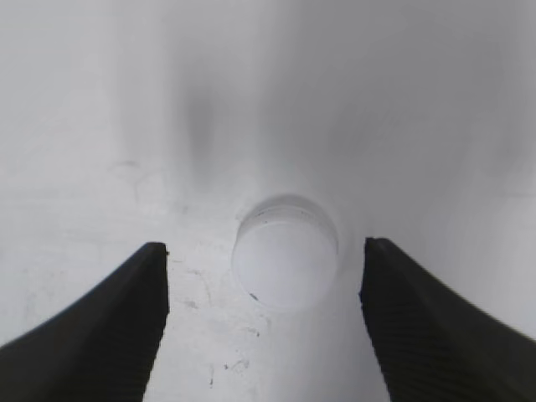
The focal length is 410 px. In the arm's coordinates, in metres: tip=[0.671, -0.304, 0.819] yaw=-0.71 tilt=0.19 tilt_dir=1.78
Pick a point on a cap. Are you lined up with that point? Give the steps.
Cap: pixel (285, 249)
Going straight down, the gripper lands at: (278, 226)
Gap right in the picture ≈ 0.003 m
Gap up in the picture ≈ -0.009 m
Picture right, in the arm's axes = (cos(yaw), sin(yaw)) = (cos(-0.71), sin(-0.71)) = (0.758, -0.652)
Picture up, in the arm's axes = (-sin(yaw), cos(yaw)) = (0.652, 0.758)
Move = gap right × picture right + gap up × picture up = 0.003 × (0.758, -0.652) + (-0.009) × (0.652, 0.758) = (-0.004, -0.009) m
Goal = tip + move = (0.671, -0.304) + (-0.004, -0.009) = (0.667, -0.313) m
Length of the move = √((-0.004)² + (-0.009)²) = 0.010 m
Lined up (within 0.02 m)? 0.010 < 0.02, so yes
